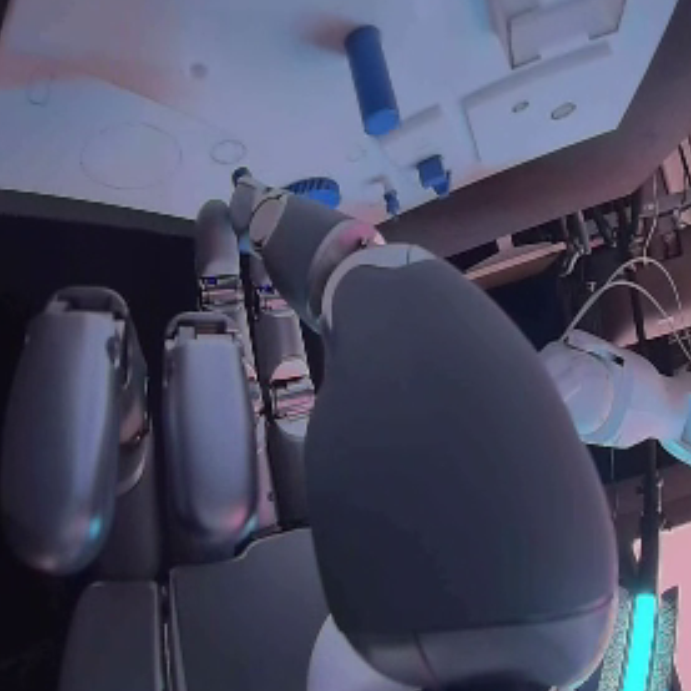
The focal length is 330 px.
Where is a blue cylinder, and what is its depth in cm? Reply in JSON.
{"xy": [372, 81], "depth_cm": 12.3}
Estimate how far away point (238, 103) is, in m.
0.17
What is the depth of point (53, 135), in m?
0.13
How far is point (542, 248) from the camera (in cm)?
145.3
